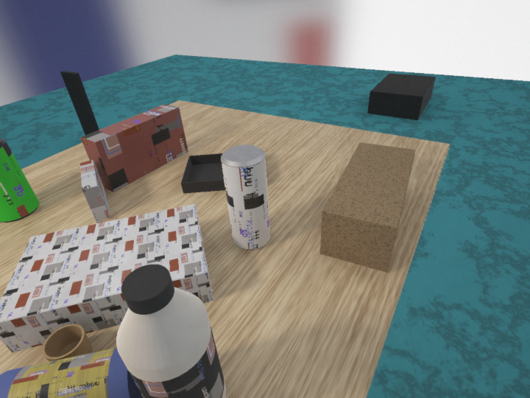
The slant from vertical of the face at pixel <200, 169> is 90 degrees.
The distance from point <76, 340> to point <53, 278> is 7cm.
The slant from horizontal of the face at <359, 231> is 90 degrees.
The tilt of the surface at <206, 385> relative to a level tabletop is 90 degrees.
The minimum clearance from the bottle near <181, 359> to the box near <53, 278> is 7cm.
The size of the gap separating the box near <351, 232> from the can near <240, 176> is 7cm.
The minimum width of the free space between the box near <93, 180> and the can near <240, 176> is 21cm.
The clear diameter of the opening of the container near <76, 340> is 3cm.
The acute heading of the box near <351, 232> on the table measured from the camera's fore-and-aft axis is 28 degrees.
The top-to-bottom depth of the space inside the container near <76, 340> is 2cm.
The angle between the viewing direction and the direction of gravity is 55 degrees.
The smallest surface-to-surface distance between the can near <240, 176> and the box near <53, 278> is 4cm.
